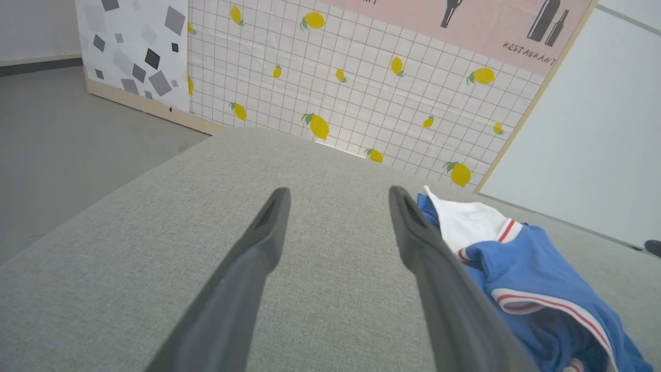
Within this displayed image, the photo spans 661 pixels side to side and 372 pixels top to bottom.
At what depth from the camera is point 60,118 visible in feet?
3.114

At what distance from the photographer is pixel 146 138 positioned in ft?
3.212

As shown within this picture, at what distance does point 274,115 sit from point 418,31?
584 mm

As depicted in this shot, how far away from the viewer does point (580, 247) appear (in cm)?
40.6

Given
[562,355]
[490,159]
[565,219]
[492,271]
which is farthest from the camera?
[565,219]

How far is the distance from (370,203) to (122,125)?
1.147 metres

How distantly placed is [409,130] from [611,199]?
3.333 ft

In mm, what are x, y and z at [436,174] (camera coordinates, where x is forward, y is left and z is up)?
(982, -417, 6)

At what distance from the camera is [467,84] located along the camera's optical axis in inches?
32.50

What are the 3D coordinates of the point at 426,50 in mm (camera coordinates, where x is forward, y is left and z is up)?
(805, -310, 403)

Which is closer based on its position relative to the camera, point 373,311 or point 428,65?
point 373,311

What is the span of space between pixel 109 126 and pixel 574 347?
4.550ft

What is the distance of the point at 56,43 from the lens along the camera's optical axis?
47.85 inches

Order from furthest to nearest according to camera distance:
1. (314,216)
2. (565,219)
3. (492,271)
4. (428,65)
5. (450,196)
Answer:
(565,219) → (428,65) → (450,196) → (314,216) → (492,271)

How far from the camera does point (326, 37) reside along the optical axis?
83.7cm

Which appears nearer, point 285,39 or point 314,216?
point 314,216

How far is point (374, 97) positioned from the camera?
2.950 feet

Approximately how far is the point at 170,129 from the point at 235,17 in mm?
542

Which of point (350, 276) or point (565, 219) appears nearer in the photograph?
point (350, 276)

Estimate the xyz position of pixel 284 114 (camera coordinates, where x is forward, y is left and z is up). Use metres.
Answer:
(0.995, 0.178, 0.241)

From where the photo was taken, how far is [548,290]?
20.6cm

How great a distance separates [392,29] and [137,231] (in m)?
0.854

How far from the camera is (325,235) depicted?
277 millimetres
